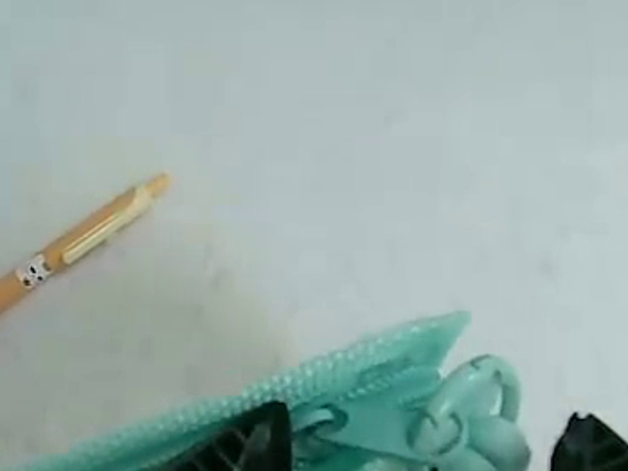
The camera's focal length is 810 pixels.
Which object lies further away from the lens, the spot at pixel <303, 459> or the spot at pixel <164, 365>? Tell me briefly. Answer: My answer is the spot at pixel <164, 365>.
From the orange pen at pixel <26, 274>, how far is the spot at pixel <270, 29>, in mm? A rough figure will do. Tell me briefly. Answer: Approximately 166 millimeters.
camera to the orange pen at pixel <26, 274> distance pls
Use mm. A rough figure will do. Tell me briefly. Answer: Its depth is about 355 millimeters.
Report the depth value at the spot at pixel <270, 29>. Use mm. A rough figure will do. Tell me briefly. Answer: The spot at pixel <270, 29> sits about 410 millimeters away.
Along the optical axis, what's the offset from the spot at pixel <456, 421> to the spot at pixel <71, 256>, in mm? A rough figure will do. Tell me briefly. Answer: 222 millimeters.
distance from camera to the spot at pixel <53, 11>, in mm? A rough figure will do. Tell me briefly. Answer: Roughly 419 millimeters from the viewpoint.
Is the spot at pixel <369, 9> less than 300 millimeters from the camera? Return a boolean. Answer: False
